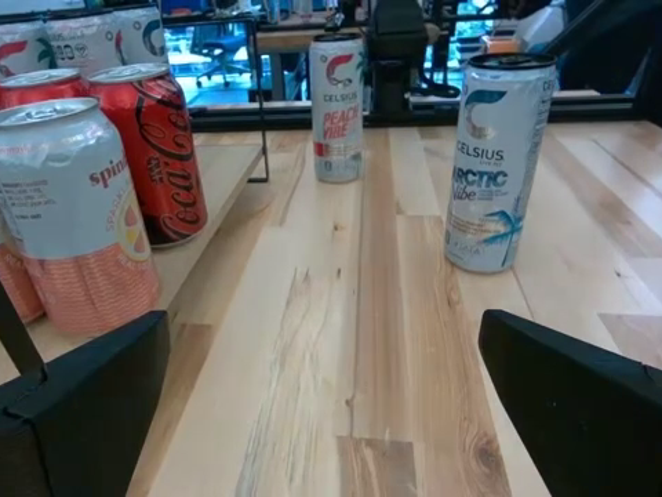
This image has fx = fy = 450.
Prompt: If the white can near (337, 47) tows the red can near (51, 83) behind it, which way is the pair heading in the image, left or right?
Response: Right.

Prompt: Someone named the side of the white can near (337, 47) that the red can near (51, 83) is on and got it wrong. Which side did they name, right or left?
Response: Right.

